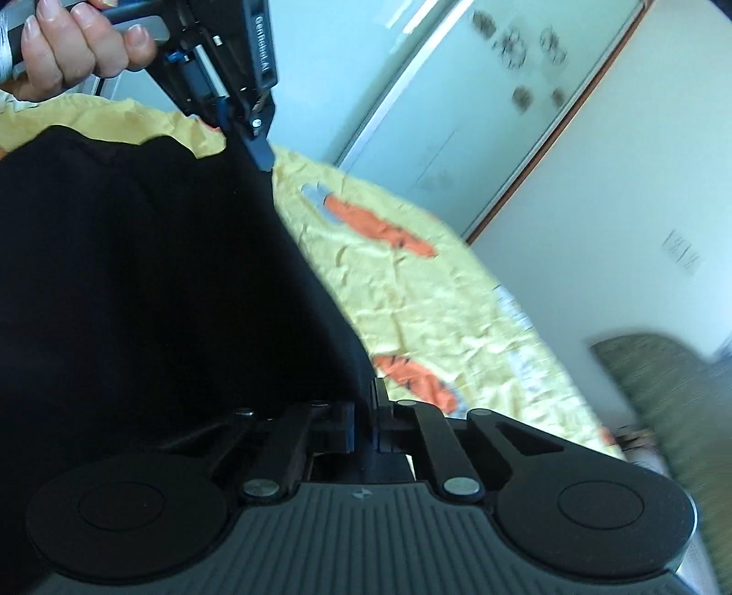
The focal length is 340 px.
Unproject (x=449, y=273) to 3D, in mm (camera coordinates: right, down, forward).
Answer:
(136, -50, 510)

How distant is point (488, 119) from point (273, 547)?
1.331 metres

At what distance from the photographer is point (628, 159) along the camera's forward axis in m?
0.994

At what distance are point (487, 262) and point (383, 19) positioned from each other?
3.671 ft

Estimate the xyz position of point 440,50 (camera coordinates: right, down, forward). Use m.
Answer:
(0.238, -0.758, 0.786)

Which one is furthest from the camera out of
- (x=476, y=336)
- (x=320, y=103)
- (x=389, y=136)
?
(x=389, y=136)

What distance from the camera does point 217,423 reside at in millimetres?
78

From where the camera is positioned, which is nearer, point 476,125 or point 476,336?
point 476,336

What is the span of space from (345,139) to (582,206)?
0.996 metres

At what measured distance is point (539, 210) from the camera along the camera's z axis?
1313 millimetres

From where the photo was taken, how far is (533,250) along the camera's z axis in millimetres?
1327

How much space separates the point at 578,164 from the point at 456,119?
2.092 ft

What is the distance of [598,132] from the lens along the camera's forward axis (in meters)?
1.087

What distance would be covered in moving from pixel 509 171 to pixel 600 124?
0.524 metres

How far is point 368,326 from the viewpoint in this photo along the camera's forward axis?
280 mm

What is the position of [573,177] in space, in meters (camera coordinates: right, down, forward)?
(0.917, -0.553, 1.192)

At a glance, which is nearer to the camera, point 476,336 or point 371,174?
point 476,336

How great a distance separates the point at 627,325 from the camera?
0.991 m

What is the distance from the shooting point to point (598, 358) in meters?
1.048

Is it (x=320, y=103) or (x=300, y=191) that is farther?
(x=320, y=103)

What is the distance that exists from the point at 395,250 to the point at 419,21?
0.800 metres

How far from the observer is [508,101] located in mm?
1020

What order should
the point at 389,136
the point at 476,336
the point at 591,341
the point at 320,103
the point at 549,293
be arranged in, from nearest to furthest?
the point at 476,336, the point at 320,103, the point at 389,136, the point at 591,341, the point at 549,293
